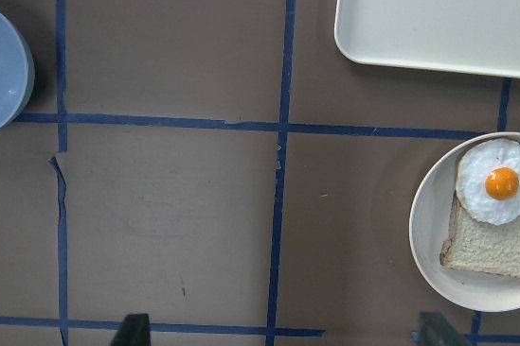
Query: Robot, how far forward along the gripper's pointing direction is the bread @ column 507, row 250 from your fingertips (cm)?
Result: 32.3 centimetres
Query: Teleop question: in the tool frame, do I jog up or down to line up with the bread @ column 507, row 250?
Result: Down
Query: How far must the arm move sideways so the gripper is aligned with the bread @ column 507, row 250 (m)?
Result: Right by 0.275 metres
